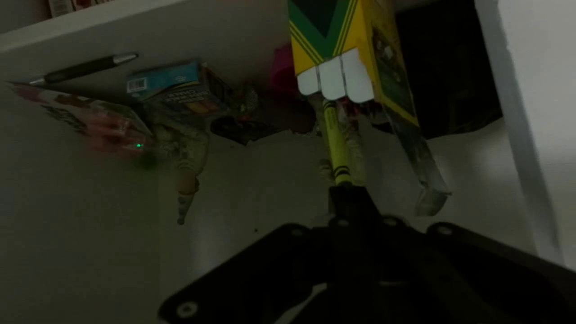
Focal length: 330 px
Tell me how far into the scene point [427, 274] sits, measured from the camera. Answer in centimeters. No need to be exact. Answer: approx. 9 centimeters
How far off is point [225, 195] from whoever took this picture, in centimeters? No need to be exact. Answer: approx. 66 centimeters
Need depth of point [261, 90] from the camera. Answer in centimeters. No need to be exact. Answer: approx. 39 centimeters
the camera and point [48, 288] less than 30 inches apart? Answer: yep
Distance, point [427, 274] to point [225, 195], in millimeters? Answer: approx. 592 millimeters
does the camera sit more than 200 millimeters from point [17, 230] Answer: yep
